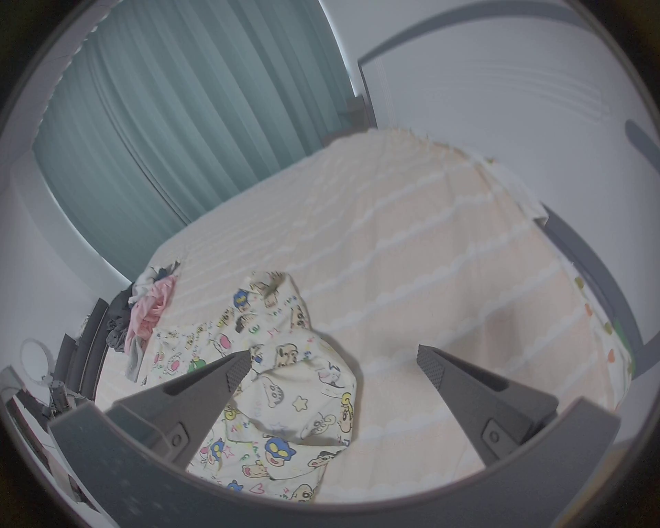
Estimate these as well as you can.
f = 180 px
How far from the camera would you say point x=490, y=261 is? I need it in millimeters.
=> Somewhere near 186mm.
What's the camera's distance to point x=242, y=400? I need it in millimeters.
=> It's about 226mm away.
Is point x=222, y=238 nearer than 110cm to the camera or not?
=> Yes.
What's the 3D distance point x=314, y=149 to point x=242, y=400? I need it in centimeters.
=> About 156.5cm.
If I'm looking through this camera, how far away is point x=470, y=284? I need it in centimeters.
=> Roughly 18.9cm.
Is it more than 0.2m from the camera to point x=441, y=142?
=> Yes.
